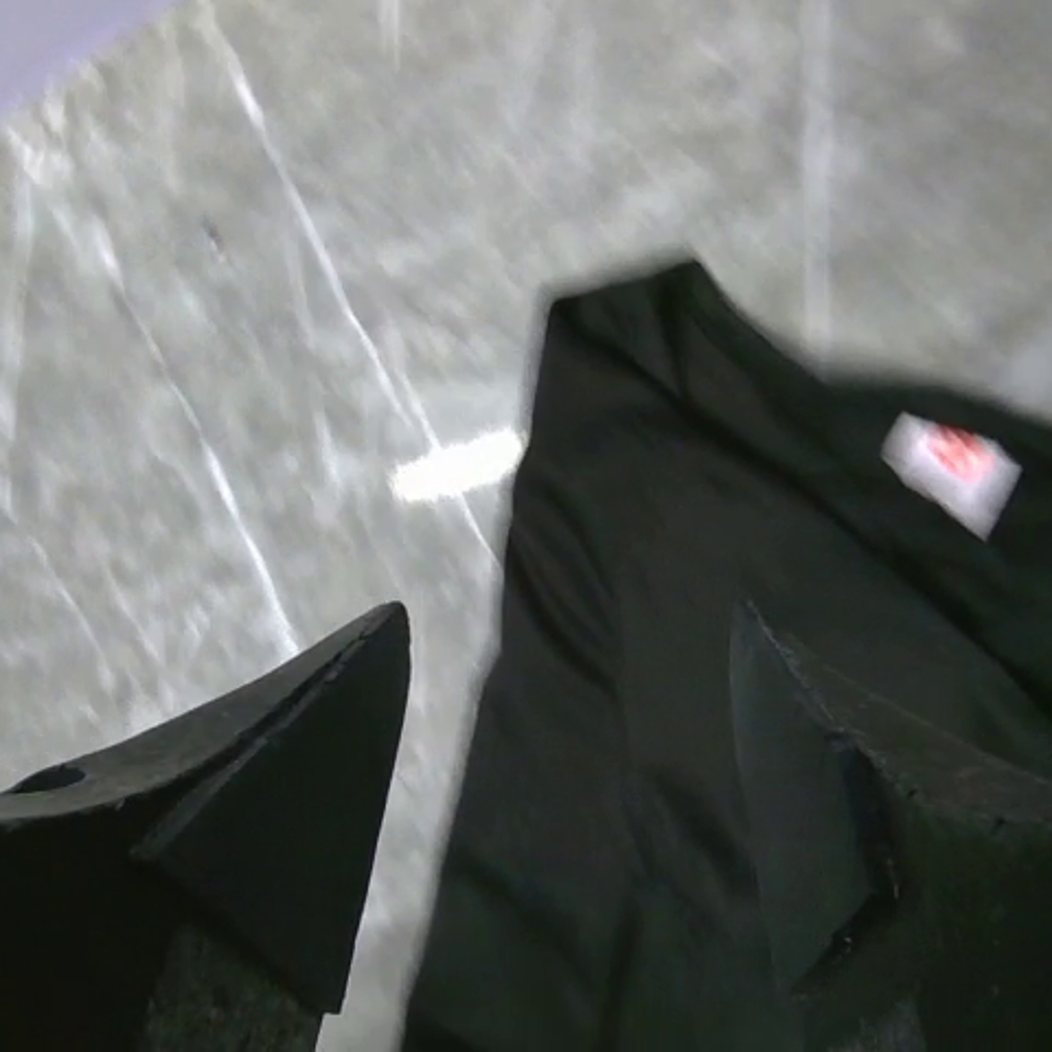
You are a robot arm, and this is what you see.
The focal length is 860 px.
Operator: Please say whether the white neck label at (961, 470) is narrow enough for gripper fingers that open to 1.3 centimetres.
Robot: no
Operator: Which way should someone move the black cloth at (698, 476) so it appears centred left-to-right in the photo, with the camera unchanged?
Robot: left
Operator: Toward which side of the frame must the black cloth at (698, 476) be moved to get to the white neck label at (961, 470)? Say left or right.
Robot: right
